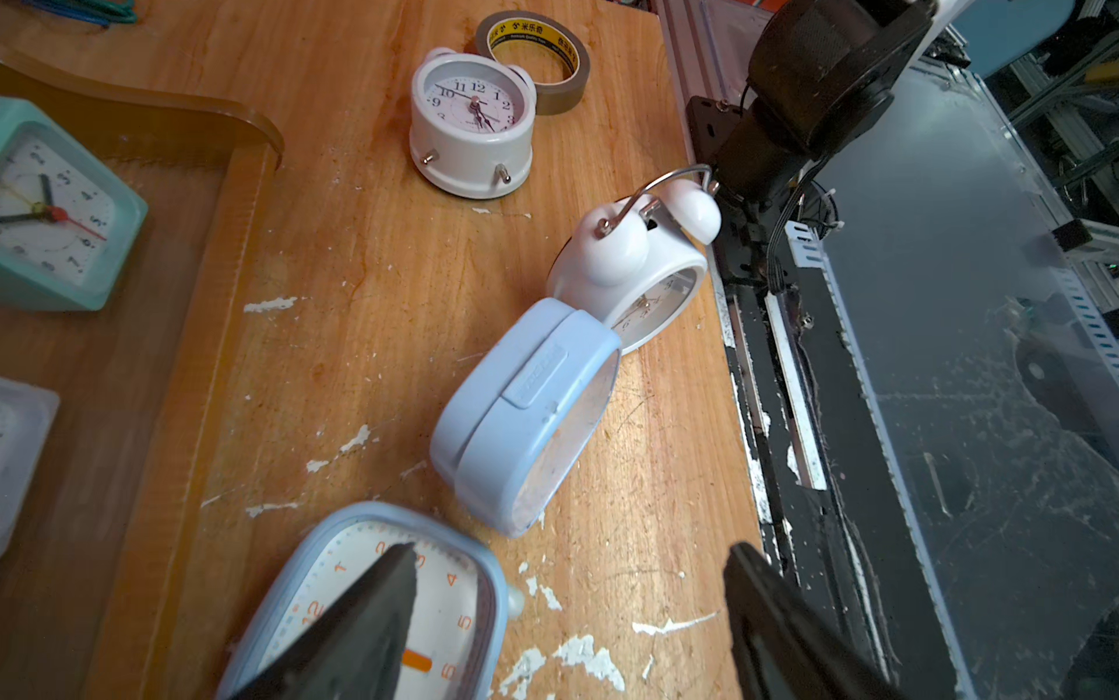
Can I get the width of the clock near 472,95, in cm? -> 7.6cm.
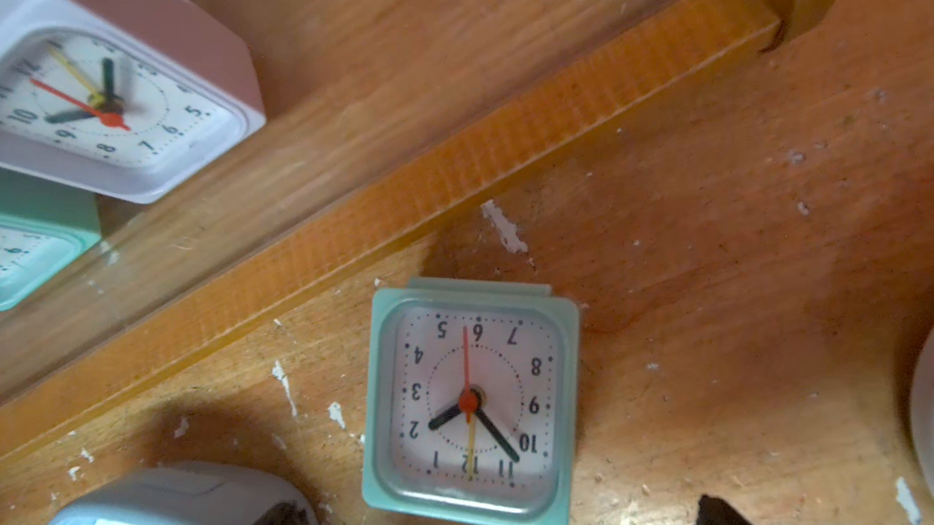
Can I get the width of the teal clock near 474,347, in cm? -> 5.9cm.
